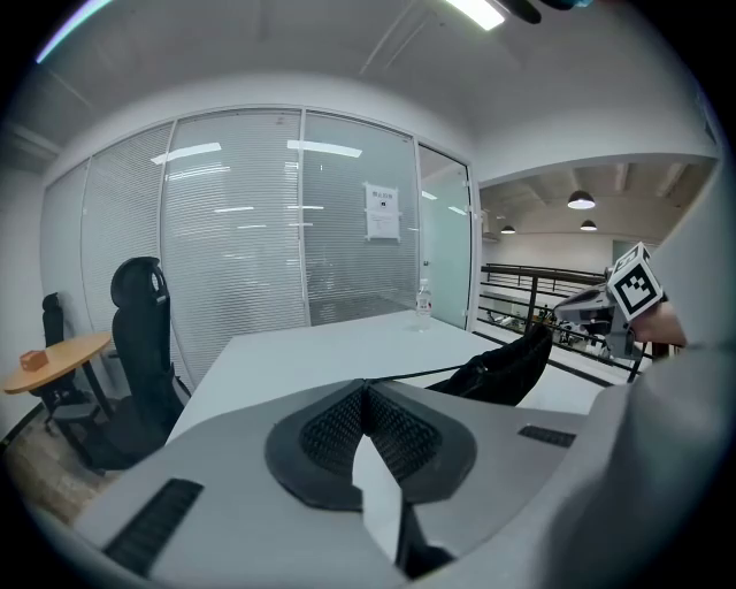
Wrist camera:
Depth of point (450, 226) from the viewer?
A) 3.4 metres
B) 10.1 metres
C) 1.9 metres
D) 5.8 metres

C) 1.9 metres

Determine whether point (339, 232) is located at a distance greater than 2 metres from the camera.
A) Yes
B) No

B) No

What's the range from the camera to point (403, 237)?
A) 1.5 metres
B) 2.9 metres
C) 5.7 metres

A) 1.5 metres

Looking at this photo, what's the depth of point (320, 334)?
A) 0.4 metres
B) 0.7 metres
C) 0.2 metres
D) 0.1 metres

B) 0.7 metres

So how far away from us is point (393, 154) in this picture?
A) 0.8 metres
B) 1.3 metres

B) 1.3 metres

